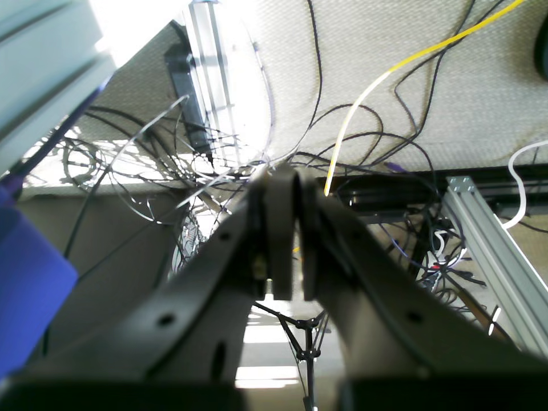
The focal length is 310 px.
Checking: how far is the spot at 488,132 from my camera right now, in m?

0.752 m

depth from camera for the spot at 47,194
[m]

0.962 m

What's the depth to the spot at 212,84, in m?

0.656 m

